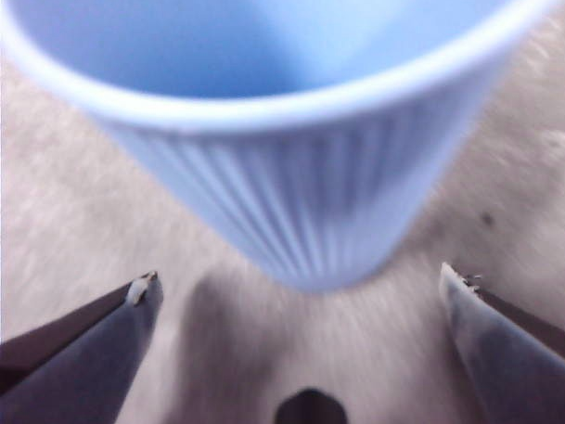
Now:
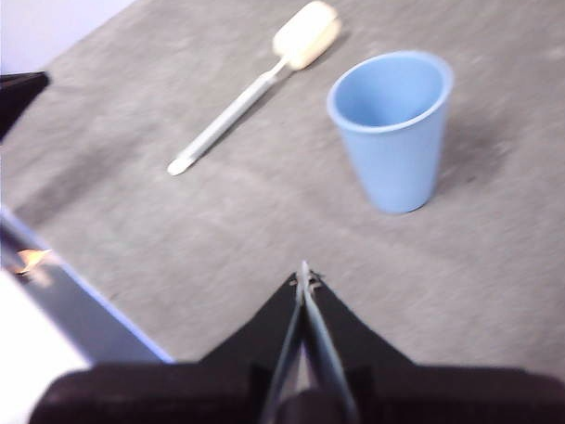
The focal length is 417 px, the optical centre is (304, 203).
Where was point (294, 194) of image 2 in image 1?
[72, 206]
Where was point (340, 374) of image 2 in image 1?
on the gripper
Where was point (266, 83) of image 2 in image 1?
out of view
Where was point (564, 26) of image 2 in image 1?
out of view
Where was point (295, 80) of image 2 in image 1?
out of view
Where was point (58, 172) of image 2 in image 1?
out of view
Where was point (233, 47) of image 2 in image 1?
out of view
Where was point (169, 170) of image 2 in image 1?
out of view
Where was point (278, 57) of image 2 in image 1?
out of view
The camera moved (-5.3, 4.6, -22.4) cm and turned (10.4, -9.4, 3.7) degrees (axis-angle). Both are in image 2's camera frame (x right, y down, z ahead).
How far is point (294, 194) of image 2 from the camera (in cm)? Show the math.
Match in image 1: (72, 206)
Lens distortion: small
Without the rotation = (72, 206) rotated by (-10.4, 9.4, -3.7) degrees = (154, 292)
Disparity in x = 154 - 294 = -140 px
Pixels from centre = 154 - 304 = -150 px
Depth = (focal length × move right - pixels from centre × move ahead) / disparity = (417 × (-5.3) - (-150) × (-22.4)) / (-140) = (-2210.1 - 3360) / (-140) = -5570.1 / (-140) = 39.8 cm
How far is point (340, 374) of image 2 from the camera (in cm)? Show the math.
Match in image 1: it moves with the camera, so can't triangulate
Depth by eye ≈ 7.9 cm
